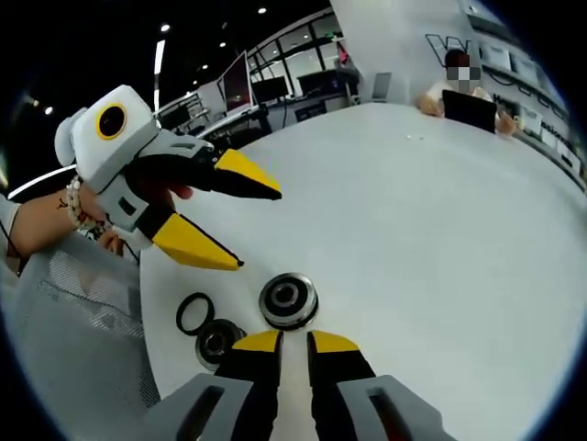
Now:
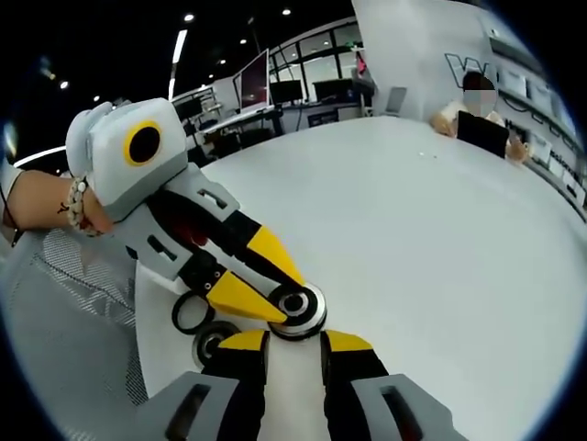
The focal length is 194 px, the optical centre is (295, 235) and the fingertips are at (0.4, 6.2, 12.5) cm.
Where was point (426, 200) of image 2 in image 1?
[414, 183]
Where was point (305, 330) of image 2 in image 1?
[296, 320]
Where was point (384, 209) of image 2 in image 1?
[372, 195]
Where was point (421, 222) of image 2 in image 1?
[409, 205]
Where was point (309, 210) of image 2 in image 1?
[299, 205]
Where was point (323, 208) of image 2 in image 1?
[312, 201]
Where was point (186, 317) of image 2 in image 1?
[189, 319]
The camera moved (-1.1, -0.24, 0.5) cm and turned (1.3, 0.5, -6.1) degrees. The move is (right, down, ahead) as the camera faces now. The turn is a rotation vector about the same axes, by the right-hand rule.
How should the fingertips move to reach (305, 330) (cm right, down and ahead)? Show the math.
Match in image 1: (296, 320)
Lens distortion: too large to triangulate
Depth by eye ≈ 11.3 cm
Right of the camera ≈ 0.7 cm
Down from the camera ≈ 6.0 cm
From the fingertips = (right, down, depth) − fingertips = (0.7, 6.0, 11.3) − (0.4, 6.2, 12.5) = (0.3, -0.2, -1.2) cm
Between the fingers? yes
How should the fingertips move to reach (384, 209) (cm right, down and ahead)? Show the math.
Match in image 1: (372, 195)
Lens distortion: too large to triangulate
Depth by eye ≈ 21.7 cm
Right of the camera ≈ 10.9 cm
Down from the camera ≈ -3.2 cm
From the fingertips = (right, down, depth) − fingertips = (10.9, -3.2, 21.7) − (0.4, 6.2, 12.5) = (10.5, -9.4, 9.2) cm
Between the fingers? no
